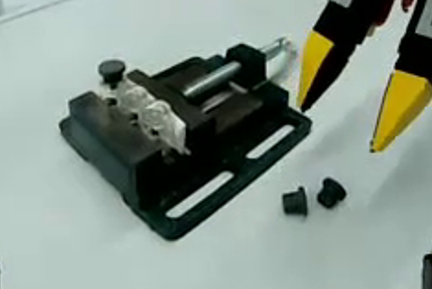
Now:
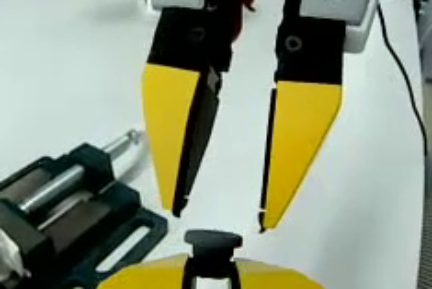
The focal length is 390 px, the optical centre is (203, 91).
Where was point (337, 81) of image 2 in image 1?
moved
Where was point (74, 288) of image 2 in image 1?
[224, 171]
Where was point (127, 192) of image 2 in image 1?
[277, 91]
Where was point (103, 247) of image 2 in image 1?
[254, 137]
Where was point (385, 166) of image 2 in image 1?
out of view
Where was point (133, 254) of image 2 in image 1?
[280, 147]
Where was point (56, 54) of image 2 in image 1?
out of view
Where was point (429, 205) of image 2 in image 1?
out of view
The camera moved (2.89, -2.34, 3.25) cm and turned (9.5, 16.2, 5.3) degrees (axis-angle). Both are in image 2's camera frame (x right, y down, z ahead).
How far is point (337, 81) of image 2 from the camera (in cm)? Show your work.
Same point in image 1: it moved, so can't triangulate
Depth by eye ≈ 11.5 cm
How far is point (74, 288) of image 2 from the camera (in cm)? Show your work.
Same point in image 1: (224, 171)
Lens distortion: too large to triangulate
Depth by eye ≈ 20.9 cm
